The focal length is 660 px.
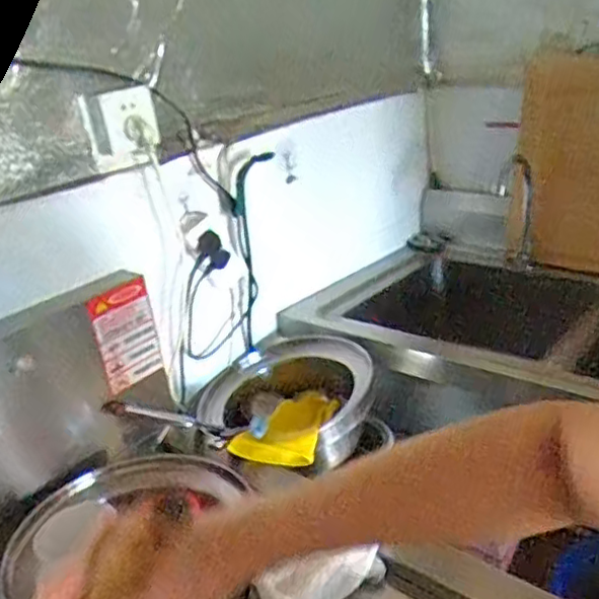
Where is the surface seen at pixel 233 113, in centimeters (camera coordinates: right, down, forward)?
(-11.9, -33.6, 119.1)

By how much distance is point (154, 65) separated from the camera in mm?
1026

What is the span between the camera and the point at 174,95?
1.087 m

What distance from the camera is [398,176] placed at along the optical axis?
1.914 meters

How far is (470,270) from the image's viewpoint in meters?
1.878

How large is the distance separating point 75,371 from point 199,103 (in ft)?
1.696

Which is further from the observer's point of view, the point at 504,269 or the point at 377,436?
the point at 504,269

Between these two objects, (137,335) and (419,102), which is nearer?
(137,335)

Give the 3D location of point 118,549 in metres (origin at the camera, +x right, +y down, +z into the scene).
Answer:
(-0.100, 0.138, 0.364)

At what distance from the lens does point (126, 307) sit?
102.2 cm

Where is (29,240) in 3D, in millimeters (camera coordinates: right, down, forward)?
(-392, -85, 965)

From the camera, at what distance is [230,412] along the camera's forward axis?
122.5 centimetres

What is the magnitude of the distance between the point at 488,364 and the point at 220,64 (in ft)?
2.268

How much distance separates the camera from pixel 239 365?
128.1cm

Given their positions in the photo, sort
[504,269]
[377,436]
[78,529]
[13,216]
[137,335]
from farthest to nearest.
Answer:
[504,269], [377,436], [137,335], [13,216], [78,529]

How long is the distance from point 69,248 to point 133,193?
13.2 cm

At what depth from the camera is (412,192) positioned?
1952mm

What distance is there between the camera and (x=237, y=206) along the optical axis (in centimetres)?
122.6

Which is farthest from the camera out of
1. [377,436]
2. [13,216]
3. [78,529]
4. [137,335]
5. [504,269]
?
[504,269]

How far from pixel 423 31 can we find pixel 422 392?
133.7cm

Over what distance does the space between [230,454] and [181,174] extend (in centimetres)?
48.7

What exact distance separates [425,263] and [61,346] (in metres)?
1.109

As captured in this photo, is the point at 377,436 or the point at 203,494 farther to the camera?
the point at 377,436
